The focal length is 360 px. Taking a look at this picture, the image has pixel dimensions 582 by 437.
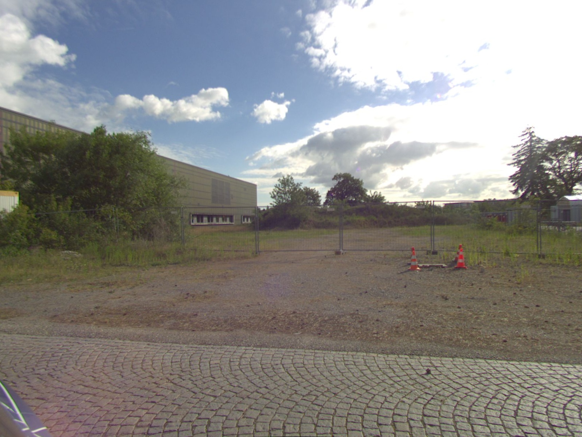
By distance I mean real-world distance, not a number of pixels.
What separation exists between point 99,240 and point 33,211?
3011 millimetres

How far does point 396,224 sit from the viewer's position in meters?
64.4

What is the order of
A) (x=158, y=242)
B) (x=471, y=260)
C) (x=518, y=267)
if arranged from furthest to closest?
(x=158, y=242), (x=471, y=260), (x=518, y=267)

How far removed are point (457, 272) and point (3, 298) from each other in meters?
10.2

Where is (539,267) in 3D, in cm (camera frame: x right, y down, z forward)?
(682, 132, 984)

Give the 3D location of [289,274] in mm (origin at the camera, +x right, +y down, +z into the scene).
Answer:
(-45, 1465, 9784)

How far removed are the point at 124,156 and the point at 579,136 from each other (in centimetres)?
8913

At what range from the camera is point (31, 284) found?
29.0 ft

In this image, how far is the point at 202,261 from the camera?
13.3 m

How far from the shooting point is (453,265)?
10.3m

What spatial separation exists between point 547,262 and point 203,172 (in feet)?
187

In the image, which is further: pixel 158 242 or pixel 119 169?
pixel 119 169

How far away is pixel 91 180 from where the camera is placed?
59.6ft

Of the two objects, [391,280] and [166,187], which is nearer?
[391,280]

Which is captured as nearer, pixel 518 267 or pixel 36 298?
pixel 36 298

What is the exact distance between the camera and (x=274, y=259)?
13.5 metres

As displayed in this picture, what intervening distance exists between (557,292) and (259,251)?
1102 cm

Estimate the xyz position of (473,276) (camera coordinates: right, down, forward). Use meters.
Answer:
(4.34, 1.35, 8.58)

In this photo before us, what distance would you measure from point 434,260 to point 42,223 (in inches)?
621

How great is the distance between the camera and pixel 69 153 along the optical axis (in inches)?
750

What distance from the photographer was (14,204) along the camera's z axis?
1468 centimetres

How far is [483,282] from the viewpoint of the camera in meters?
7.87

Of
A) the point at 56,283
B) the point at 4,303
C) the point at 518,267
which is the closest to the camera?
the point at 4,303
